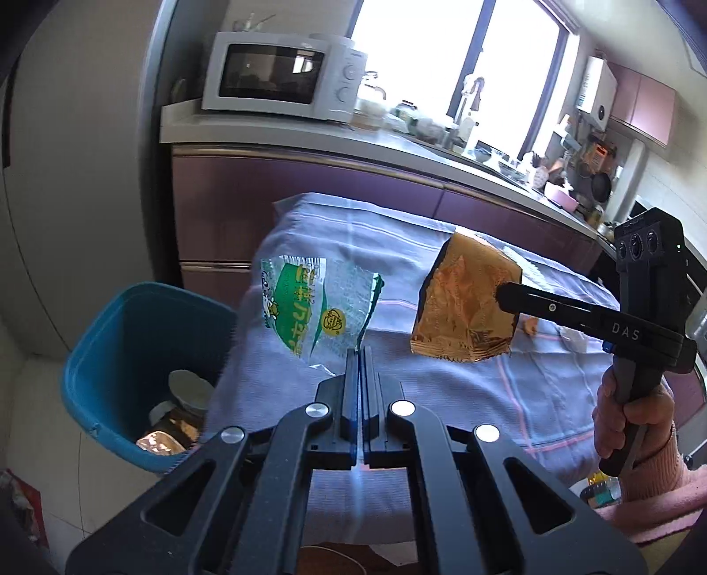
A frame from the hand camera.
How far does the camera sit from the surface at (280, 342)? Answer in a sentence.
The distance from the camera to the surface at (280, 342) comes out to 7.8 inches.
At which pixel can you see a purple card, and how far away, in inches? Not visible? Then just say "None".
None
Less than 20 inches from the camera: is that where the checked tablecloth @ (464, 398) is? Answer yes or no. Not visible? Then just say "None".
Yes
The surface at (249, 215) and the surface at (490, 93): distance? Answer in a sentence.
As the crow flies, the surface at (249, 215) to the surface at (490, 93) is 59.8 inches.
